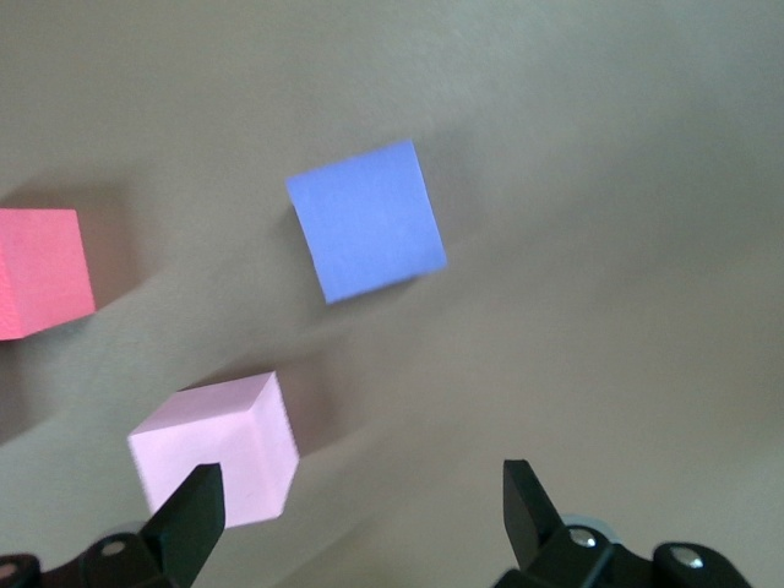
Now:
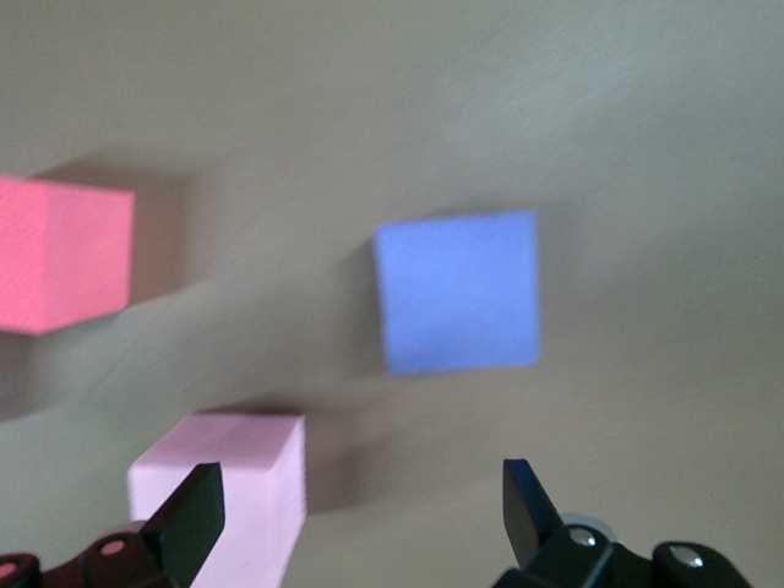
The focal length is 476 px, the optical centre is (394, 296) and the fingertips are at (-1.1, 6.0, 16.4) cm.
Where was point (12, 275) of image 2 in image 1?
out of view
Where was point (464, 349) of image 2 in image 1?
[385, 266]
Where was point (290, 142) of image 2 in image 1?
[205, 131]
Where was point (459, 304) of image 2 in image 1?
[371, 229]
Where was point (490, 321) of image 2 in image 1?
[401, 237]
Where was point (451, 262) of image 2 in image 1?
[355, 196]
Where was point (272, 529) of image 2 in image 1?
[267, 465]
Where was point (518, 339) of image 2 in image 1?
[429, 247]
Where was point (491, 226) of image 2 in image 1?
[380, 158]
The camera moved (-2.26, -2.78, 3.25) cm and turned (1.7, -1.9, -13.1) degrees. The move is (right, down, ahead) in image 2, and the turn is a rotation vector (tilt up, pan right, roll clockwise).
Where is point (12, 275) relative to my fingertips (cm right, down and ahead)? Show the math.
Match in image 1: out of view, so can't triangulate
Estimated depth ≈ 18.8 cm
Right of the camera ≈ -15.3 cm
Down from the camera ≈ -0.8 cm
From the fingertips = (right, down, depth) - fingertips = (-15.3, -0.8, 18.8) - (-1.1, 6.0, 16.4) = (-14.2, -6.8, 2.4) cm
Would the fingertips close on that exact spot? no
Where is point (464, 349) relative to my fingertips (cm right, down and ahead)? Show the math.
Match in image 1: (385, 266)
Lens distortion: small
Without the rotation = (385, 266) rotated by (-1.7, 1.9, 13.1) degrees = (406, 281)
Parallax in y = 281 - 349 = -68 px
Pixels from centre = 281 - 296 = -15 px
Depth = (focal length * move down - pixels from centre * move ahead) / parallax = (476 * (-2.78) - (-15) * 3.25) / (-68) = (-1323.28 - (-48.75)) / (-68) = -1274.53 / (-68) = 18.7 cm
Right of the camera = (x - centre x) * depth / focal length = (464 - 394) * 18.7 / 476 = 2.8 cm
Down from the camera = (y - centre y) * depth / focal length = (349 - 296) * 18.7 / 476 = 2.1 cm
From the fingertips = (right, down, depth) - fingertips = (2.8, 2.1, 18.7) - (-1.1, 6.0, 16.4) = (3.9, -3.9, 2.3) cm
Would the fingertips close on that exact spot? no
